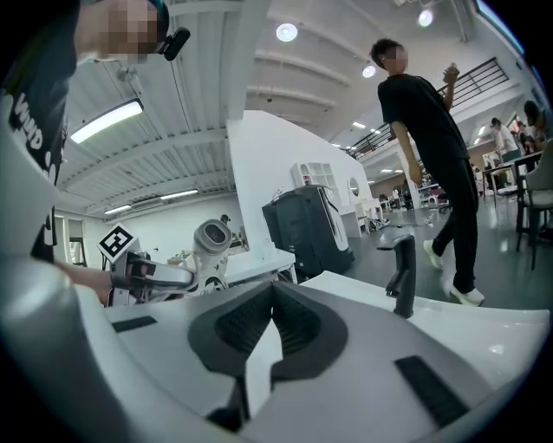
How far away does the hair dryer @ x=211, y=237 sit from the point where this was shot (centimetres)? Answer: about 21.9 cm
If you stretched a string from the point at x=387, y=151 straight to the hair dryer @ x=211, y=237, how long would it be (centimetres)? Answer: about 699.0 cm
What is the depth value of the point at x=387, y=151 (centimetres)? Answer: about 420.3 cm
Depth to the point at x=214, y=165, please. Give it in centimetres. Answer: about 317.1 cm
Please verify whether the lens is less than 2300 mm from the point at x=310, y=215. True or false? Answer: true
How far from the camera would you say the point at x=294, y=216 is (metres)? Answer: about 1.385 m
